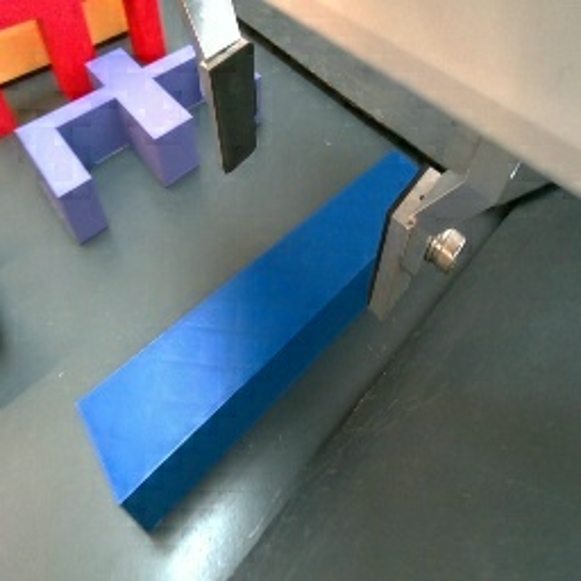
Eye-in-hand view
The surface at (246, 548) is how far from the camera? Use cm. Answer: approx. 14.9 centimeters
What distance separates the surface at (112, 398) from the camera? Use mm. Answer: approx. 138 millimeters
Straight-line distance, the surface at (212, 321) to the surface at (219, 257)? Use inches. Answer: approx. 2.8 inches
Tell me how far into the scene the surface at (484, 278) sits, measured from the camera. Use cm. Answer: approx. 19.6 centimeters
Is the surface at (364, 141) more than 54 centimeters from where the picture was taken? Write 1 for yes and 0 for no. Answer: 0
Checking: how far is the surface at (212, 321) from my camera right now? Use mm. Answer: approx. 157 millimeters
